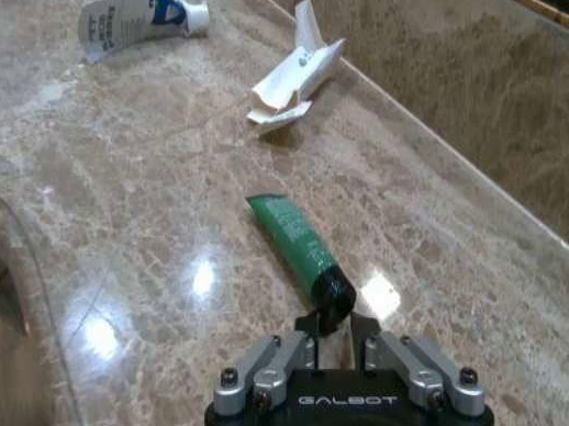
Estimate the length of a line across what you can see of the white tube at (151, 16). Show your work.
Actual span ≈ 14.6 cm
Edges: (79, 33), (206, 5)
Span in pixels = sqrt((206 - 79)^2 + (33 - 5)^2) = 130 px
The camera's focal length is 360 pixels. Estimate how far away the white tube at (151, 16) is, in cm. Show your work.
Distance = focal length * actual span / span in pixels = 360 * 14.6 / 130 = 40.4 cm
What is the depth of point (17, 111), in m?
0.29
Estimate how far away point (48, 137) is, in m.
0.28
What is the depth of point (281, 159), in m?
0.33
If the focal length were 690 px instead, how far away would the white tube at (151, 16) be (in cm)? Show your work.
Distance = focal length * actual span / span in pixels = 690 * 14.6 / 130 = 77.5 cm
